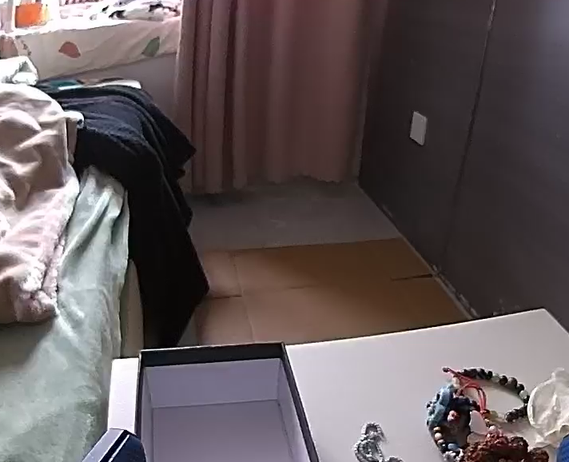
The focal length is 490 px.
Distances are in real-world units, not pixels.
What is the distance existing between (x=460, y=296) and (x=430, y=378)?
93.1cm

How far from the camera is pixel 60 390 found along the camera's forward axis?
1.197 ft

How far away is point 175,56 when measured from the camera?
5.307 feet

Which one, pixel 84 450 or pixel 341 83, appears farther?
pixel 341 83

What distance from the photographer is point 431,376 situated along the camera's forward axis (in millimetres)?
393

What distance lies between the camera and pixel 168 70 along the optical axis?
161.1cm

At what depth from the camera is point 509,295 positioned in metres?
1.048

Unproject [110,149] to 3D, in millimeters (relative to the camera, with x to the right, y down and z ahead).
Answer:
(-301, -144, 806)

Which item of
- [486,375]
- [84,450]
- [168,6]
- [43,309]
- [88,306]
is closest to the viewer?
[84,450]

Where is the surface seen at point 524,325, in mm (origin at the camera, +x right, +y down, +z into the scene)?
(244, 93, 452)

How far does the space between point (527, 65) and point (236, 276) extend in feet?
2.989

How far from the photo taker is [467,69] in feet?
3.827

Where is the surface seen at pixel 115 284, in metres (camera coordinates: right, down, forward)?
(-0.216, 0.063, 0.598)

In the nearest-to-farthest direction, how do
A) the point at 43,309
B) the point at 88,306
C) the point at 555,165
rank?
the point at 43,309, the point at 88,306, the point at 555,165

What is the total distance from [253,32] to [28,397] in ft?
4.686

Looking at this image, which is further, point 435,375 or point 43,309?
point 43,309

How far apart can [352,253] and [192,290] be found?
0.531m

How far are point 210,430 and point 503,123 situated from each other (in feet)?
3.228

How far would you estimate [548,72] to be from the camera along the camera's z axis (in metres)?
0.879

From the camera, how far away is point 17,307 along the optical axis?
415 mm

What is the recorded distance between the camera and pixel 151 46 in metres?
1.586

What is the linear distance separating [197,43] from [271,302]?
864mm

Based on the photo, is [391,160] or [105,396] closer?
[105,396]
